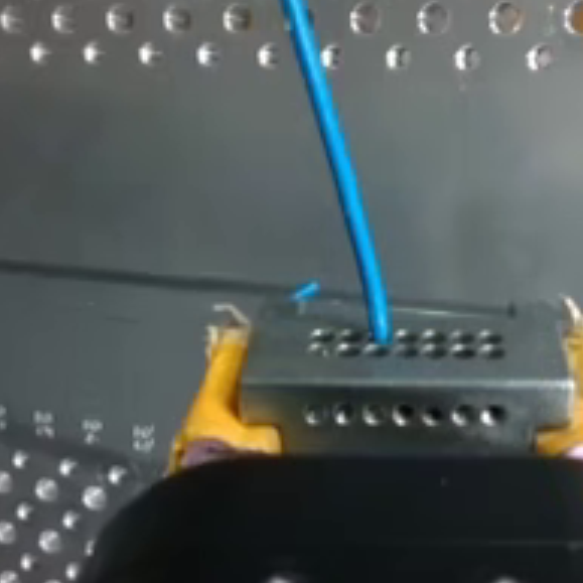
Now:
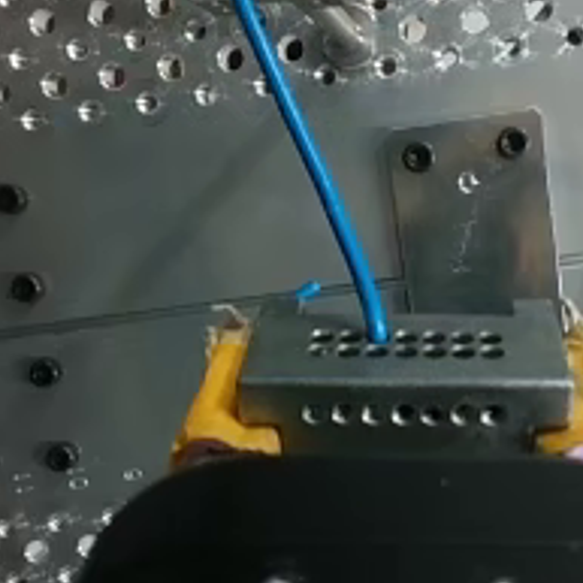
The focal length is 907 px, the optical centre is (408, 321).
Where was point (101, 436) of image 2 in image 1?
out of view
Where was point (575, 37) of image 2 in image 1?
out of view
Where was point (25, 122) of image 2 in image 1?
out of view
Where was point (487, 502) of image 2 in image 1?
on the gripper
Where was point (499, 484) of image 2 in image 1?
on the gripper
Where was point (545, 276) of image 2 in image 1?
out of view
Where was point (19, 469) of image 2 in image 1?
out of view
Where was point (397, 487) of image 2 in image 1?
on the gripper
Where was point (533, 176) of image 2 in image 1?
out of view
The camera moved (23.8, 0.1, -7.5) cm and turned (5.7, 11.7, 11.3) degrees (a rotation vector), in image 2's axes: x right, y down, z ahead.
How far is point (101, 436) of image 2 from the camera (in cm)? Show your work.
In image 1: out of view, so can't triangulate
Estimated depth: about 32.8 cm
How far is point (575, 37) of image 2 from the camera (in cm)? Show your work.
In image 1: out of view, so can't triangulate
Estimated depth: about 30.5 cm
